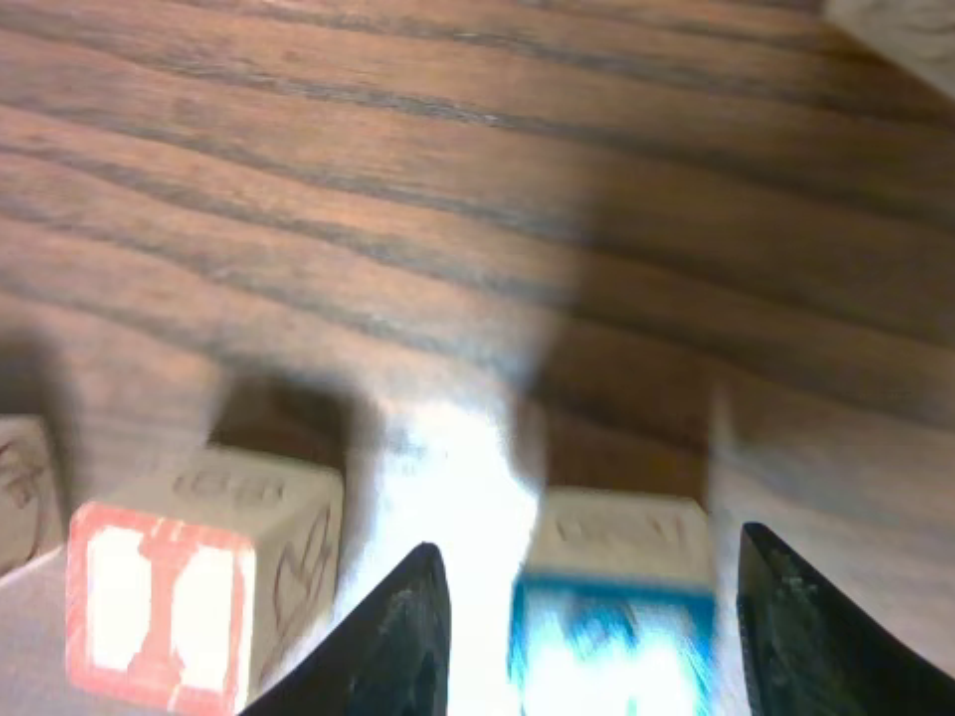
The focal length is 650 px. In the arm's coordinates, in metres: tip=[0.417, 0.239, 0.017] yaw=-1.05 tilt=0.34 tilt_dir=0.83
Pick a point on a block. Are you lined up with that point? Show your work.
Block: pixel (613, 585)
Going straight down, the gripper lands at: (573, 591)
Offset right in the image ≈ 0.007 m
Offset up in the image ≈ 0.004 m
Image right, in the arm's axes = (cos(yaw), sin(yaw)) = (cos(-1.05), sin(-1.05)) = (0.498, -0.867)
Image up, in the arm's axes = (-sin(yaw), cos(yaw)) = (0.867, 0.498)
Move = offset right × image right + offset up × image up = 0.007 × (0.498, -0.867) + 0.004 × (0.867, 0.498) = (0.007, -0.004) m
New position = tip + move = (0.417, 0.239) + (0.007, -0.004) = (0.424, 0.235) m
Distance to move = √(0.007² + (-0.004)²) = 0.008 m
Lined up (within 0.02 m)? 0.008 < 0.02, so yes
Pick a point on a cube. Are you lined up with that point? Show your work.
Cube: pixel (203, 549)
Going straight down, the gripper lands at: (573, 591)
Offset right in the image ≈ -0.055 m
Offset up in the image ≈ 0.005 m
Image right, in the arm's axes = (cos(yaw), sin(yaw)) = (cos(-1.05), sin(-1.05)) = (0.498, -0.867)
Image up, in the arm's axes = (-sin(yaw), cos(yaw)) = (0.867, 0.498)
Move = offset right × image right + offset up × image up = -0.055 × (0.498, -0.867) + 0.005 × (0.867, 0.498) = (-0.023, 0.050) m
New position = tip + move = (0.417, 0.239) + (-0.023, 0.050) = (0.394, 0.289) m
Distance to move = √((-0.023)² + 0.050²) = 0.055 m
Lined up (within 0.02 m)? 0.055 ≥ 0.02, so no
